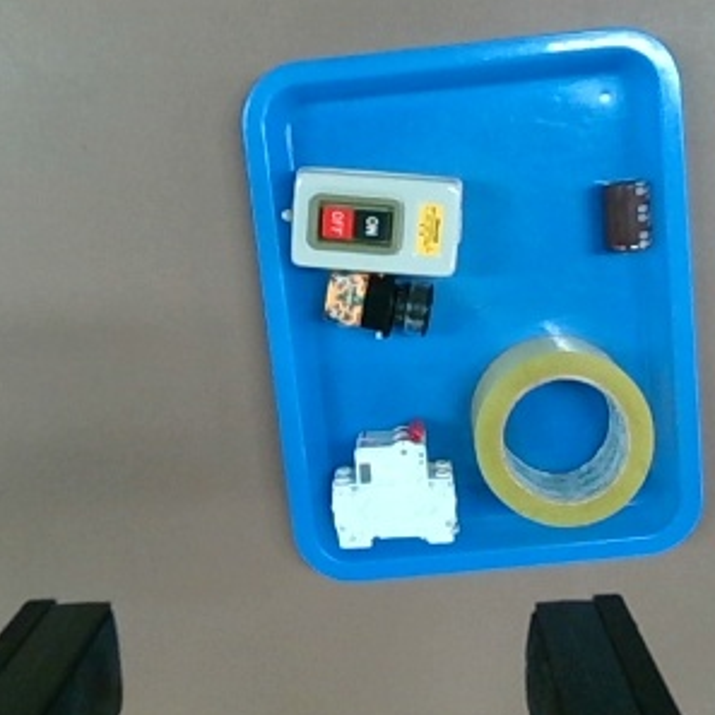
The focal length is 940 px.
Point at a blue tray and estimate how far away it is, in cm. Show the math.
Location: (268, 143)
Endpoints: (456, 48), (503, 568)
Size in the image = sqrt((503 - 456)^2 + (568 - 48)^2) = 522 px
Physical size ≈ 33.0 cm
Distance from the camera = focal length * physical size / size in the image = 940 * 33.0 / 522 = 59.4 cm
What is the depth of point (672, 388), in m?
0.588
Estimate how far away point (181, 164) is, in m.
0.596
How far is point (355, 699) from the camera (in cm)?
65.6
